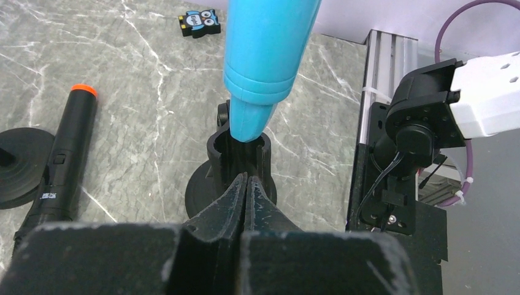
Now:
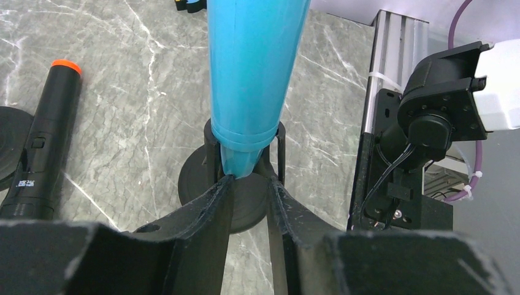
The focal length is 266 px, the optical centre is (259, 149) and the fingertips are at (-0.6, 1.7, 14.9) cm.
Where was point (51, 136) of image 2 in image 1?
[70, 152]
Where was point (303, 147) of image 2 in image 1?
[302, 158]
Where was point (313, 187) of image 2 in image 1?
[312, 195]
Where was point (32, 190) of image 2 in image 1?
[54, 201]
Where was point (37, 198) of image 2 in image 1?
[58, 209]
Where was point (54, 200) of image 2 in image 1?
[72, 211]
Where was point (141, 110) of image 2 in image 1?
[151, 127]
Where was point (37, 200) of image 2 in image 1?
[58, 210]
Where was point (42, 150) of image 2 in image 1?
[62, 165]
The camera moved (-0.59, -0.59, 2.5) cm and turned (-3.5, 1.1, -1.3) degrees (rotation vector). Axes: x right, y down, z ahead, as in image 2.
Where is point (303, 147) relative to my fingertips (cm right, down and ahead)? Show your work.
Match in image 1: (302, 158)
Lens distortion: small
With the camera's turn undone = (302, 158) rotated by (3.5, -1.1, 1.3) degrees = (297, 143)
Disparity in x = 297 - 303 = -6 px, too small to triangulate
Depth by eye ≈ 35.4 cm
Right of the camera = (x - centre x) * depth / focal length = (303 - 259) * 35.4 / 266 = 5.9 cm
Down from the camera = (y - centre y) * depth / focal length = (147 - 149) * 35.4 / 266 = -0.3 cm
From the fingertips = (right, down, depth) - fingertips = (5.9, -0.3, 35.4) - (-0.6, 1.7, 14.9) = (6.5, -2.0, 20.5) cm
Between the fingers? no
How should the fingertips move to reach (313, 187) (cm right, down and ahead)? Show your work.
Match in image 1: (312, 195)
Lens distortion: small
With the camera's turn undone = (312, 195) rotated by (3.5, -1.1, 1.3) degrees = (305, 179)
Disparity in x = 305 - 313 = -8 px, too small to triangulate
Depth by eye ≈ 33.2 cm
Right of the camera = (x - centre x) * depth / focal length = (313 - 259) * 33.2 / 266 = 6.7 cm
Down from the camera = (y - centre y) * depth / focal length = (187 - 149) * 33.2 / 266 = 4.7 cm
From the fingertips = (right, down, depth) - fingertips = (6.7, 4.7, 33.2) - (-0.6, 1.7, 14.9) = (7.3, 3.0, 18.3) cm
Between the fingers? no
